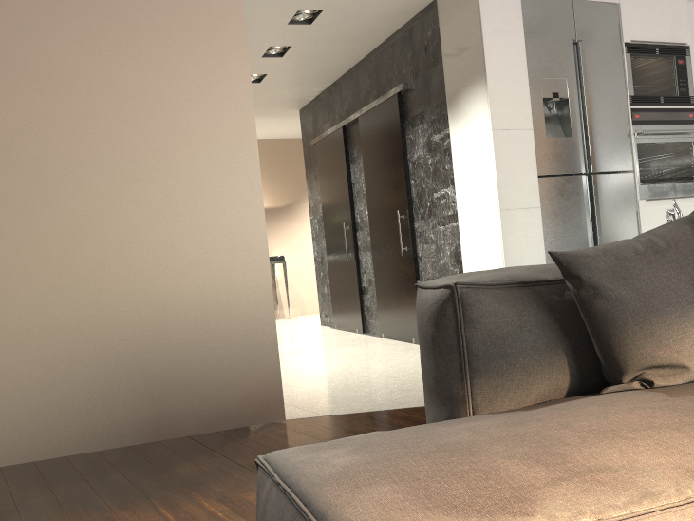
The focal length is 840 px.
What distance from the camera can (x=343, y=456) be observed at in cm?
149

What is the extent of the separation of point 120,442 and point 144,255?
2.82 ft

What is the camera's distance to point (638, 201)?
5763 mm

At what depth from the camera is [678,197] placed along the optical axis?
19.4ft

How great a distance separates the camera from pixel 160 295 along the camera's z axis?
3.94 meters

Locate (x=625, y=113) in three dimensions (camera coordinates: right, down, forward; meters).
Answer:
(1.96, -1.03, 5.75)

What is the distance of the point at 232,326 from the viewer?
4033 millimetres

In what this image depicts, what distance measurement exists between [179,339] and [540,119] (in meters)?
2.83

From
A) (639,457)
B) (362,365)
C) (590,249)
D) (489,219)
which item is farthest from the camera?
(362,365)

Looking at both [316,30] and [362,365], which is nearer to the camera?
[362,365]

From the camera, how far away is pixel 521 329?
1.84 meters

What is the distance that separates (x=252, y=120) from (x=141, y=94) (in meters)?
0.52

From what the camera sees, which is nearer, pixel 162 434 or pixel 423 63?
pixel 162 434

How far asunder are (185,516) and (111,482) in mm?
684

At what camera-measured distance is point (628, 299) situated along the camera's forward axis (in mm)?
1730

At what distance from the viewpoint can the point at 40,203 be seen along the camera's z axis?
3810mm

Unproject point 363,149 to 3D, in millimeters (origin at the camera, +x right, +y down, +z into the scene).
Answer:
(151, -997, 7542)

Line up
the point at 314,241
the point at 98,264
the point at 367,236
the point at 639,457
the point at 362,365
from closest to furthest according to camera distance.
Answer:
the point at 639,457 → the point at 98,264 → the point at 362,365 → the point at 367,236 → the point at 314,241

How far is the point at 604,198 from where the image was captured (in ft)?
18.4

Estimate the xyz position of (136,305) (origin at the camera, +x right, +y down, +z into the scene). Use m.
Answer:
(-0.96, 0.21, 3.91)

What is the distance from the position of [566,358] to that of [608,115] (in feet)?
13.9

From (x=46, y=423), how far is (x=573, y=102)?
379cm
